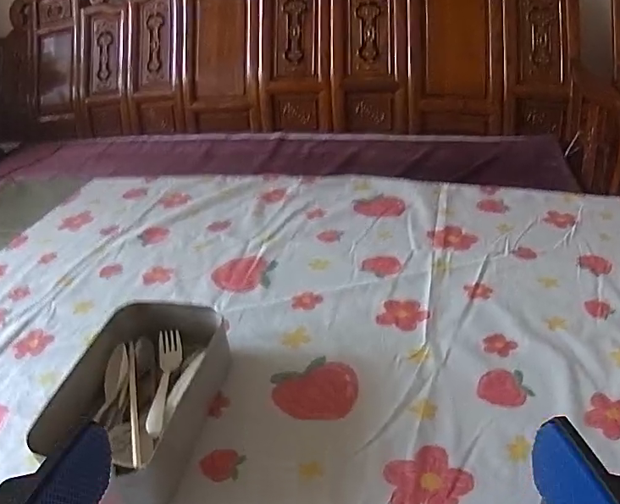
Query: If I'm looking through this camera, how far away is pixel x=152, y=333 in centimetres? Format: JSON
Result: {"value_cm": 53.1}
Query: If I'm looking through this camera, how far away is pixel x=445, y=133 in centimetres? Format: JSON
Result: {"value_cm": 140.2}
Query: If I'm looking through this camera, how far away is pixel x=235, y=452 in centimetres? Format: JSON
Result: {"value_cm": 40.8}
